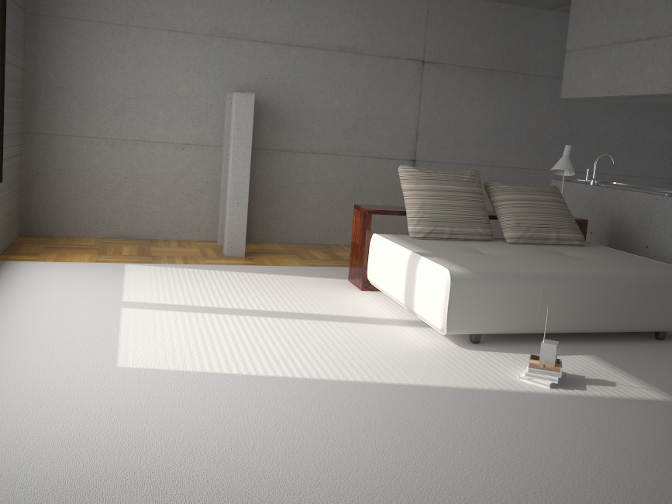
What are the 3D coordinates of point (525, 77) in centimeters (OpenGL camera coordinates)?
(246, 225, -869)

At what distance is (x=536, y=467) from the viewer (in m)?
2.95

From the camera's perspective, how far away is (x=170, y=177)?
304 inches

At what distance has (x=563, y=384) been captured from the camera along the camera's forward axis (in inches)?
157

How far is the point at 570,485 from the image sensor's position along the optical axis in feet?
9.23

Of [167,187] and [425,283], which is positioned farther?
[167,187]

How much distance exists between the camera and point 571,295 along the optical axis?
4.72 m

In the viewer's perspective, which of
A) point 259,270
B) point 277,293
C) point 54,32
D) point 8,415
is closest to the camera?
point 8,415

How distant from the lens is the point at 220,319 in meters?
4.82

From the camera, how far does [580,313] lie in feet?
15.6

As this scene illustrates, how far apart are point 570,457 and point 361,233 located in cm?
327

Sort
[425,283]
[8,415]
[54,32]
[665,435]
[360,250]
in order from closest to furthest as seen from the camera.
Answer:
[8,415] < [665,435] < [425,283] < [360,250] < [54,32]

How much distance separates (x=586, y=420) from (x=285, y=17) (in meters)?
5.82

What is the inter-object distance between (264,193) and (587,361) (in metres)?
4.58

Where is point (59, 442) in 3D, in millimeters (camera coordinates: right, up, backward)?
(-1127, -773, -2884)

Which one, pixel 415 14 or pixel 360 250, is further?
pixel 415 14

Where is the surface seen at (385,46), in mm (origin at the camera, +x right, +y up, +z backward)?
(596, 2468, -8112)

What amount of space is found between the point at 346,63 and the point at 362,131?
819mm

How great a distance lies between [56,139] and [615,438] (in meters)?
6.25

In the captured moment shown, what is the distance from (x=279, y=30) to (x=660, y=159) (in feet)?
18.6

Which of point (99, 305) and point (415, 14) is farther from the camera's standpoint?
point (415, 14)

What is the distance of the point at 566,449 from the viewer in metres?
3.14

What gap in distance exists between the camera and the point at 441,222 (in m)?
5.75
